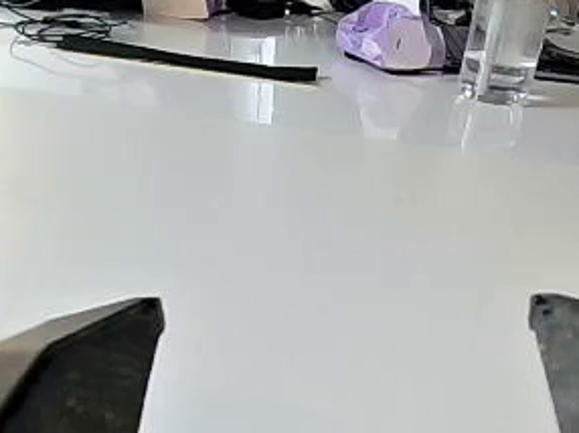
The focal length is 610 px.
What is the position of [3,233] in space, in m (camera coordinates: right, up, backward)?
(-0.142, -0.010, -0.332)

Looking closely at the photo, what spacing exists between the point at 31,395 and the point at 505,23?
67.3 cm

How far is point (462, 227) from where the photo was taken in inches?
14.73

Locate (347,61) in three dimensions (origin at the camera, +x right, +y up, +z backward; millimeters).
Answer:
(73, 189, -774)

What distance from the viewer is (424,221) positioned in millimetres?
380

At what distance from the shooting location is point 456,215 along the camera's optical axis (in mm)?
389

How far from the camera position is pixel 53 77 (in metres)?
0.593

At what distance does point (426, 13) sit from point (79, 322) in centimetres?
73.0

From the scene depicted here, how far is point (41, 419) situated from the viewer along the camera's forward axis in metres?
0.070

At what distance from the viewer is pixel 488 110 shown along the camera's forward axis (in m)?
0.635

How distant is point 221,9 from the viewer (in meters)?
0.968

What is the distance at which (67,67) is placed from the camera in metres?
0.632

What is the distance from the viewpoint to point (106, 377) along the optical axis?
0.086 meters

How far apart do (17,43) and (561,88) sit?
0.612 m

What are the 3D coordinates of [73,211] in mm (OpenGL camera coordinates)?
(-117, 1, -361)
